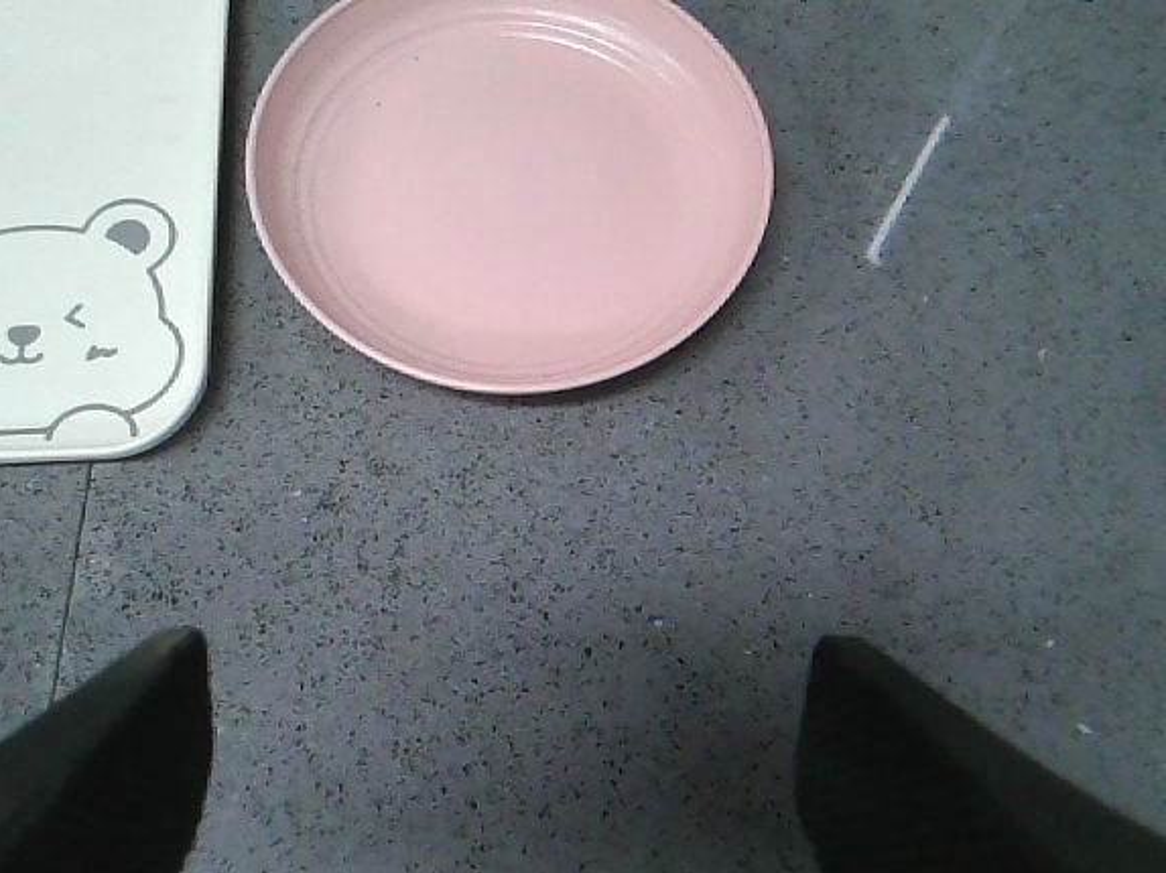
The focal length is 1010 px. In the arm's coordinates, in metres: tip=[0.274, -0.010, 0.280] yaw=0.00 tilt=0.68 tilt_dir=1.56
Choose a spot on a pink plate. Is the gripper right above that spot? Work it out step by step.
Pink plate: at (512, 193)
Spot straight below the gripper: (497, 756)
Error right in the image ≈ 0.002 m
Error up in the image ≈ 0.214 m
Image right, in the arm's axes = (cos(yaw), sin(yaw)) = (cos(0.00), sin(0.00)) = (1.000, 0.000)
Image up, in the arm's axes = (-sin(yaw), cos(yaw)) = (0.000, 1.000)
Move = error right * image right + error up * image up = 0.002 * (1.000, 0.000) + 0.214 * (0.000, 1.000) = (0.002, 0.214) m
New position = tip + move = (0.274, -0.010) + (0.002, 0.214) = (0.276, 0.204) m
Length of the move = sqrt(0.002^2 + 0.214^2) = 0.214 m
Lined up (within 0.02 m)? 0.214 >= 0.02, so no
